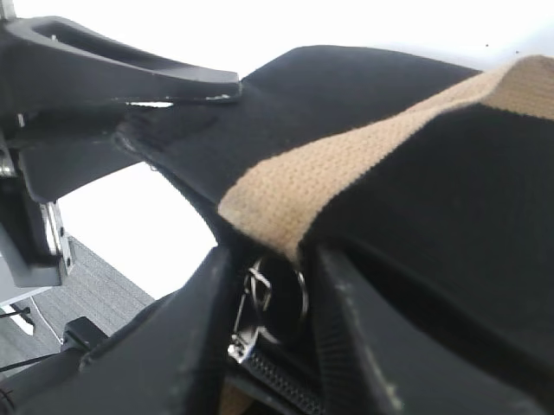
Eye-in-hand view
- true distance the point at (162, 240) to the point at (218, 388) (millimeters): 321
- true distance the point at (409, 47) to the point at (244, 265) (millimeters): 186
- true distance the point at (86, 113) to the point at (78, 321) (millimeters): 429
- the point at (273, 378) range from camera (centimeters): 11
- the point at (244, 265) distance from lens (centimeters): 12
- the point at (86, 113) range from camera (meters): 0.15
